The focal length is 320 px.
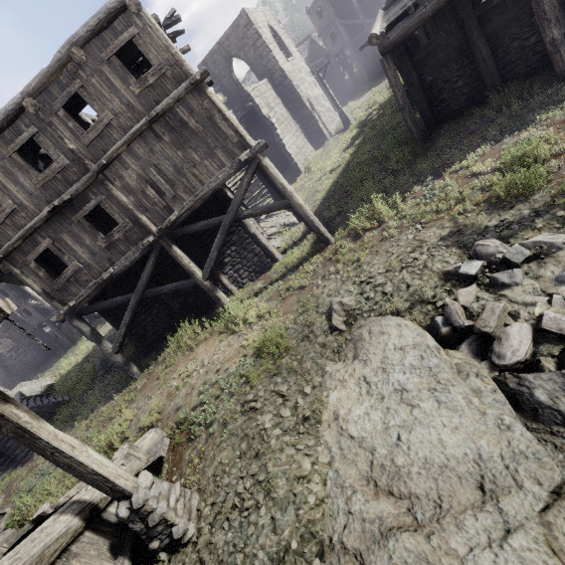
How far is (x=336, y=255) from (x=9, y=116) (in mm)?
11358

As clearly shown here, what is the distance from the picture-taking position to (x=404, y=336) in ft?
21.5

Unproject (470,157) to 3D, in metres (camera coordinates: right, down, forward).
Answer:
(6.03, -4.04, 10.29)

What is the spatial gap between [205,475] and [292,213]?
41.9 ft

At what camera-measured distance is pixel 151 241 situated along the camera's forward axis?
11.3m

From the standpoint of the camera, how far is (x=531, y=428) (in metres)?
4.75

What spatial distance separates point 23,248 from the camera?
425 inches

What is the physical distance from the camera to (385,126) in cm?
1980

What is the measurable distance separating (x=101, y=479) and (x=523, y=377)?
668 cm

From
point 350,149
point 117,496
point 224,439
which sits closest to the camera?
point 117,496

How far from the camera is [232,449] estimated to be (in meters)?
6.58

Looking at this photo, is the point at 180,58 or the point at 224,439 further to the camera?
the point at 180,58

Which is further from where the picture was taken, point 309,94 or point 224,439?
point 309,94

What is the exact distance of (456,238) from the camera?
26.2 feet

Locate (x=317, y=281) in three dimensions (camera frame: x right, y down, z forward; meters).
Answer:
(1.19, -0.07, 10.90)

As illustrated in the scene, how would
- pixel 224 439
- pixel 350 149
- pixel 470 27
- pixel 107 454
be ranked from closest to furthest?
pixel 224 439 → pixel 107 454 → pixel 470 27 → pixel 350 149

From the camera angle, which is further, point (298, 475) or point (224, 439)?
point (224, 439)

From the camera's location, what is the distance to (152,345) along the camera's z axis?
49.4ft

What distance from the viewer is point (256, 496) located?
535 cm

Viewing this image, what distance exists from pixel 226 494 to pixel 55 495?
7.67m

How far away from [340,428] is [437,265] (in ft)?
14.5

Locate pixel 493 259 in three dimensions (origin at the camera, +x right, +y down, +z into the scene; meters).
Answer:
(4.36, -0.50, 6.70)

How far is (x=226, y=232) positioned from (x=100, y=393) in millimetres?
10020
